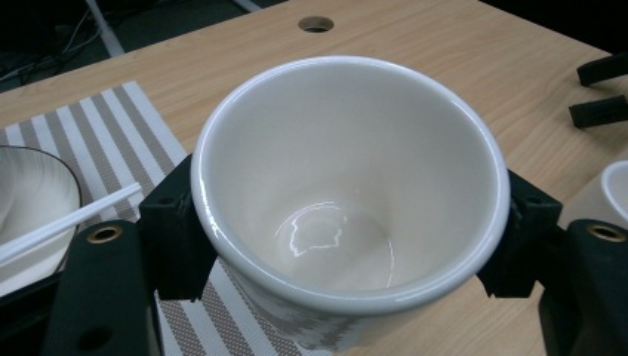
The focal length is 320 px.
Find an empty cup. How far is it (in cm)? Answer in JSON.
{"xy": [348, 200], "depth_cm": 12.9}
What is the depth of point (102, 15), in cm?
172.5
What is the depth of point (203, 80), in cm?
36.4
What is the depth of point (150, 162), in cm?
28.8
